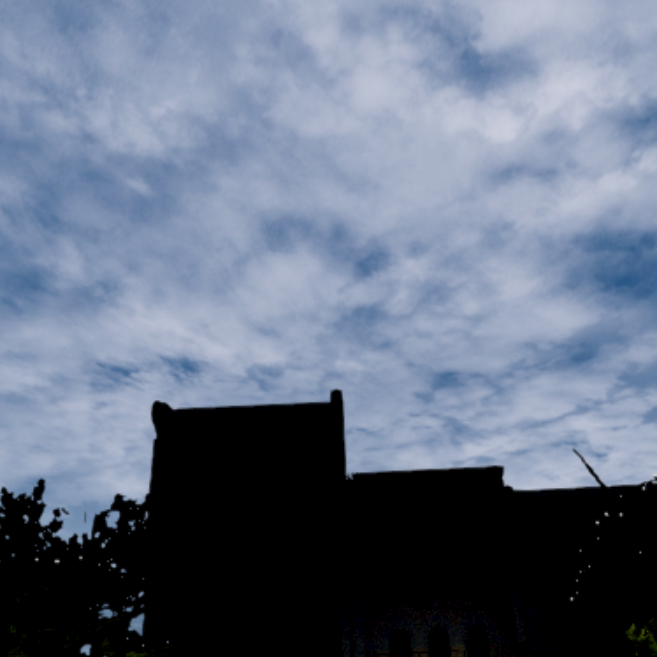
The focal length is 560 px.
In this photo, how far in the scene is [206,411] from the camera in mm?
15805

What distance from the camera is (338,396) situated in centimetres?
1539

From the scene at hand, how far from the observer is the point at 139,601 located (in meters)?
9.67

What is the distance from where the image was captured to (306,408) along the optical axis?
1569 cm

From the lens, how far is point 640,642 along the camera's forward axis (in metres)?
8.12

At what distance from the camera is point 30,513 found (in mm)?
10410

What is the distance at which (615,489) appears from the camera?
14032 mm

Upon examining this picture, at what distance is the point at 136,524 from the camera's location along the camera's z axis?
13591mm
